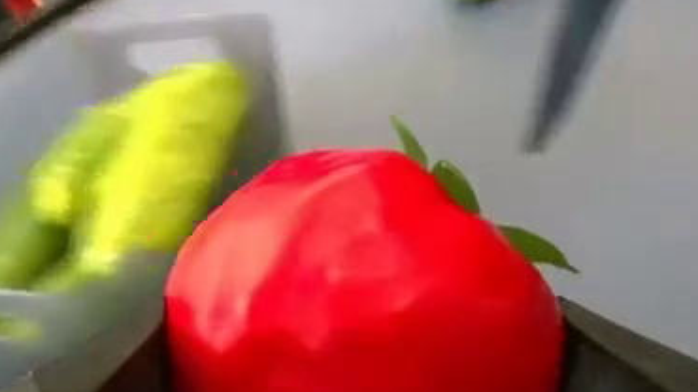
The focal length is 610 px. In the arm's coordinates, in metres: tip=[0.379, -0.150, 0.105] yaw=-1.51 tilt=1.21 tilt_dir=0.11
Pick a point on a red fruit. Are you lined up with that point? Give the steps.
Red fruit: pixel (366, 323)
Spot straight below the gripper: (359, 325)
Error right in the picture ≈ 0.002 m
Error up in the picture ≈ -0.022 m
Picture right, in the arm's axes = (cos(yaw), sin(yaw)) = (cos(-1.51), sin(-1.51)) = (0.061, -0.998)
Picture up, in the arm's axes = (-sin(yaw), cos(yaw)) = (0.998, 0.061)
Move = error right × picture right + error up × picture up = 0.002 × (0.061, -0.998) + (-0.022) × (0.998, 0.061) = (-0.022, -0.003) m
Target = tip + move = (0.379, -0.150) + (-0.022, -0.003) = (0.357, -0.153) m
Length of the move = √((-0.022)² + (-0.003)²) = 0.022 m
Lined up (within 0.02 m)? 0.022 ≥ 0.02, so no
